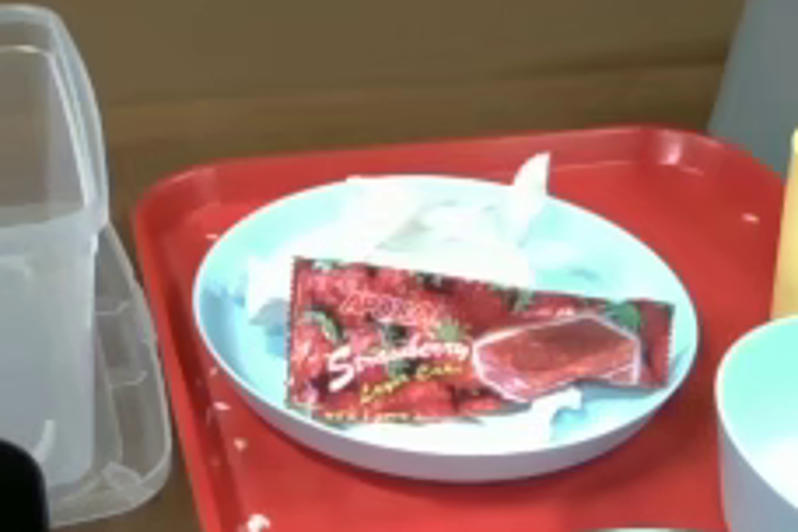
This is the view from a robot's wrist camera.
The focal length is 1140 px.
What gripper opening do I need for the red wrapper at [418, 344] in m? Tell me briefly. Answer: The red wrapper at [418, 344] has a width of 0.046 m.
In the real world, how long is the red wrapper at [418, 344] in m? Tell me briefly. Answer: The overall length of the red wrapper at [418, 344] works out to 0.130 m.
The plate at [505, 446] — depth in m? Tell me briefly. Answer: The plate at [505, 446] appears at a camera distance of 0.368 m.
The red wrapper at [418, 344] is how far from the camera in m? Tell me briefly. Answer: The distance between the lens and the red wrapper at [418, 344] is 0.382 m.
